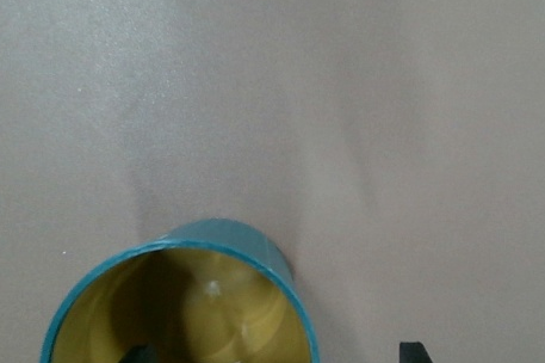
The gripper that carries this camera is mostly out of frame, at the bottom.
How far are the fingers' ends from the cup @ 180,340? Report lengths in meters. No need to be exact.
0.07
